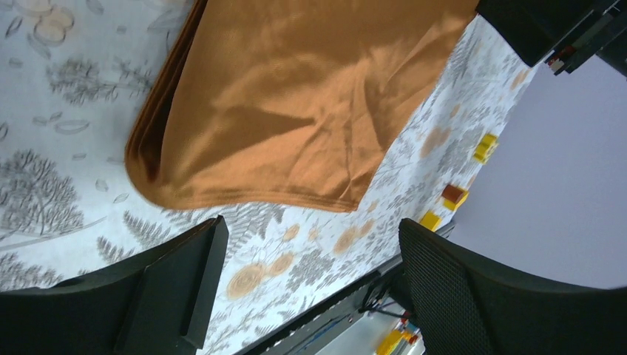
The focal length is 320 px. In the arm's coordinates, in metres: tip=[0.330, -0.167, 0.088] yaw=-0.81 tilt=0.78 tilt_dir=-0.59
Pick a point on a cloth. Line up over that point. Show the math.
Cloth: pixel (299, 86)
Spot straight below the gripper: (230, 157)
Gap right in the picture ≈ 0.055 m
Gap up in the picture ≈ 0.027 m
Picture right, in the arm's axes = (cos(yaw), sin(yaw)) = (cos(-0.81), sin(-0.81)) = (0.689, -0.724)
Picture up, in the arm's axes = (-sin(yaw), cos(yaw)) = (0.724, 0.689)
Move = gap right · picture right + gap up · picture up = 0.055 · (0.689, -0.724) + 0.027 · (0.724, 0.689) = (0.057, -0.021) m
Goal = tip + move = (0.330, -0.167) + (0.057, -0.021) = (0.387, -0.188) m
Distance to move = √(0.057² + (-0.021)²) = 0.061 m
Already lined up (within 0.02 m)? 0.061 ≥ 0.02, so no
